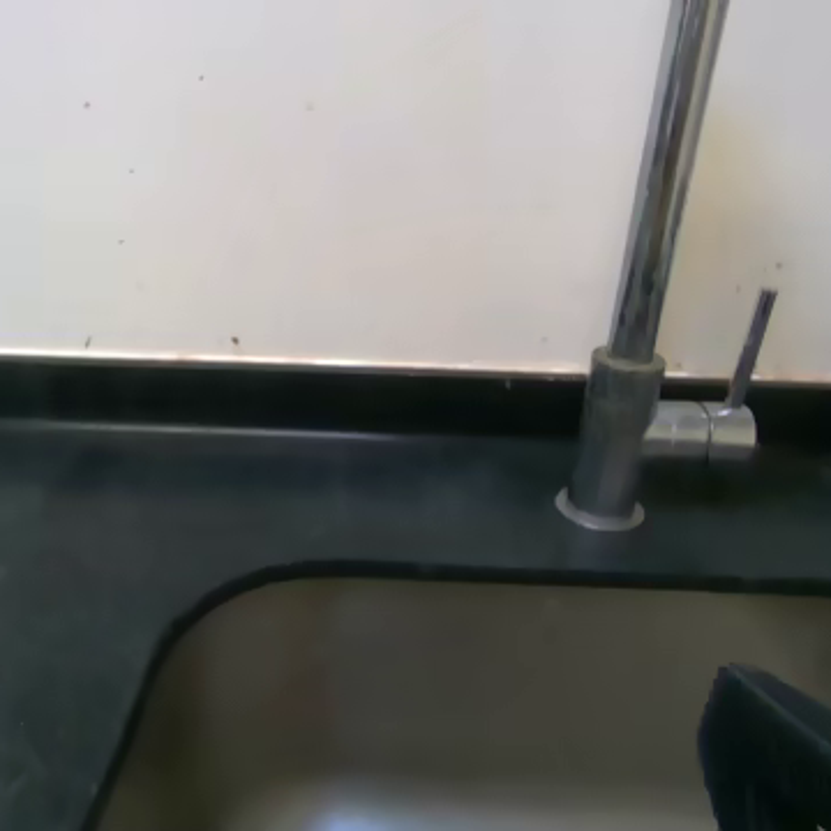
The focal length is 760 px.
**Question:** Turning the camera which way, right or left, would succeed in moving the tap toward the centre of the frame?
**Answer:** right

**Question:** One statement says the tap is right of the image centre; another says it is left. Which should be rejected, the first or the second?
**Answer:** the second

